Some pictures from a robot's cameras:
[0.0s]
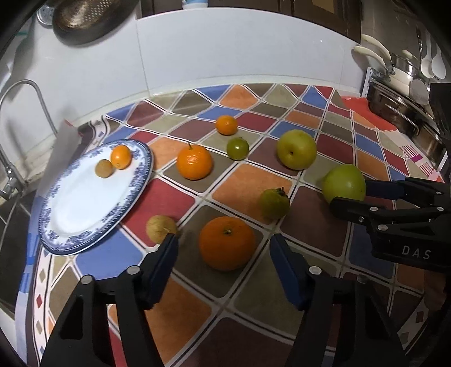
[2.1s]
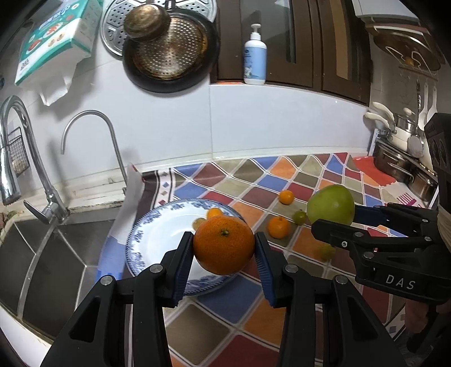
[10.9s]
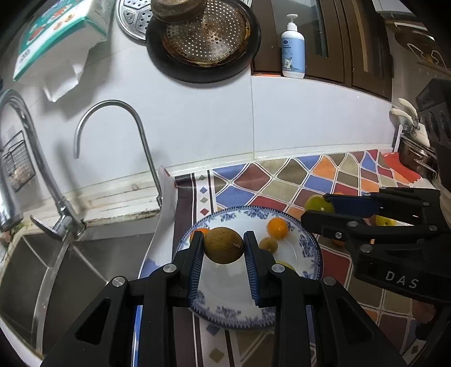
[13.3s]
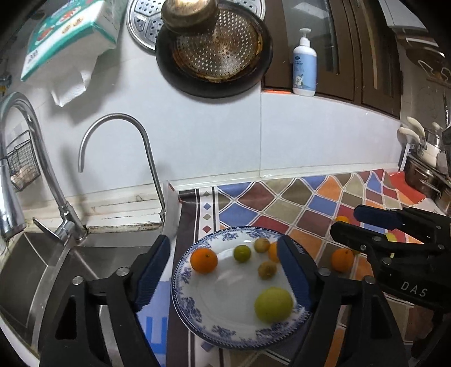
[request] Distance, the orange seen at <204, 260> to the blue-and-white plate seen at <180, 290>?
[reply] 0.059 m.
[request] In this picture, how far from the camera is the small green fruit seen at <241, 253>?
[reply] 0.256 m.
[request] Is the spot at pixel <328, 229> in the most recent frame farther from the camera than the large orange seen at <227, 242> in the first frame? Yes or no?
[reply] Yes.
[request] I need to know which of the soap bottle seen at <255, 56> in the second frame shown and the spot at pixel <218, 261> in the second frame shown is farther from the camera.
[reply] The soap bottle seen at <255, 56> in the second frame shown.
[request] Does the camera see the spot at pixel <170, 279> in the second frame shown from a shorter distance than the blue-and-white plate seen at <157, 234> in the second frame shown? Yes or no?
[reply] Yes.
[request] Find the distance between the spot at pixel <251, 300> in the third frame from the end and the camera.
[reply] 0.200 m.
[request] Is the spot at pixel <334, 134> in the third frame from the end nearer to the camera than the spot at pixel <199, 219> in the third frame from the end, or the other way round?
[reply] The spot at pixel <199, 219> in the third frame from the end.
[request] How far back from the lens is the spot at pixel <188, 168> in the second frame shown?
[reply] 0.447 m.
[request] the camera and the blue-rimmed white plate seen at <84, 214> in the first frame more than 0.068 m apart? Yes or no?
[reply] Yes.
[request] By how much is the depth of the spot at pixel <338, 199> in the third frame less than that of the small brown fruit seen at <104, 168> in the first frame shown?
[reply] 0.067 m.
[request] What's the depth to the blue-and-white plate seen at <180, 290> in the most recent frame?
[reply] 0.215 m.
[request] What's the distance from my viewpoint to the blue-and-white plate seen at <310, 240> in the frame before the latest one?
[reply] 0.241 m.
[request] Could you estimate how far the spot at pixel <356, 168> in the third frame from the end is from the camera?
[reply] 0.514 m.
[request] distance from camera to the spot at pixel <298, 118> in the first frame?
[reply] 0.307 m.
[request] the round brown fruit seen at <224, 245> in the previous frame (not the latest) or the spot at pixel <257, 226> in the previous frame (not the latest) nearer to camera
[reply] The round brown fruit seen at <224, 245> in the previous frame (not the latest).
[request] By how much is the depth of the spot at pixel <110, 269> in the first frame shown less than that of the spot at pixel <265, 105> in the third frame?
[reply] 0.227 m.
